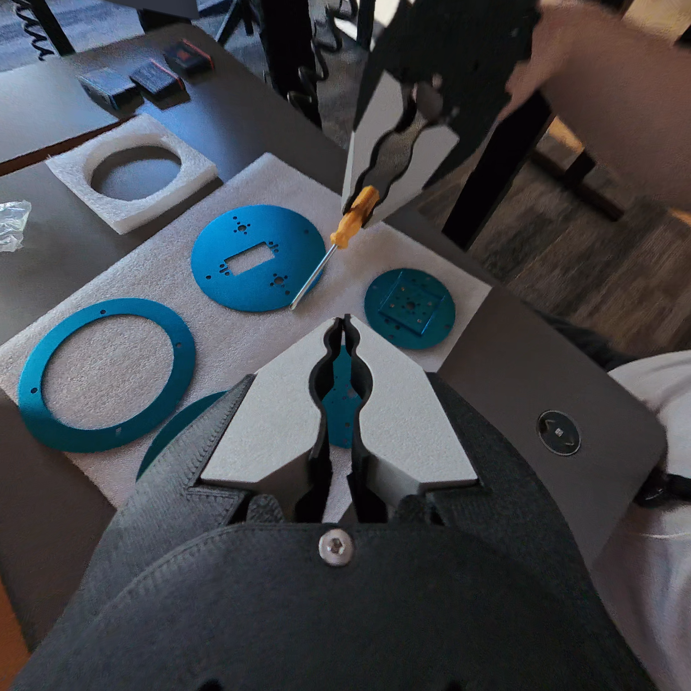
distance camera the dark table @ (523, 374)
24.3 cm

what depth is point (551, 192) at
135.7 cm

Tell me the distance between the camera and the screwdriver @ (349, 224).
25.7 cm

Looking at this photo, is the slotted disc @ (258, 258) farther from the camera than point (63, 535)? (Y/N)
Y

What's the range from the camera to the round black inset @ (558, 432)?
22.7 cm

Which would the camera see as farther away: point (109, 109) or point (649, 236)?
point (649, 236)

What distance is point (60, 123) from the camera at?
32.4 cm

